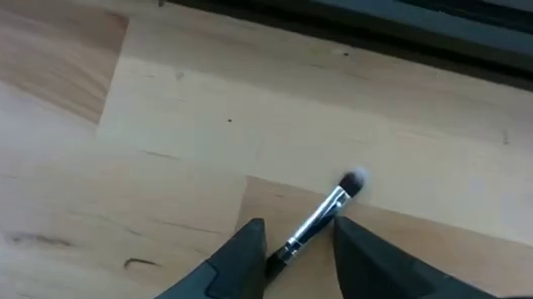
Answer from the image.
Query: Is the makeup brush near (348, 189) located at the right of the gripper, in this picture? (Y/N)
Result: Y
